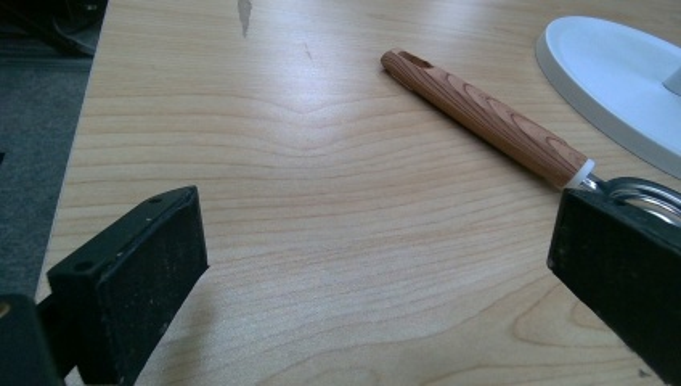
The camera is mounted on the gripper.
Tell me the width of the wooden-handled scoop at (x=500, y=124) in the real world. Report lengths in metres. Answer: 0.019 m
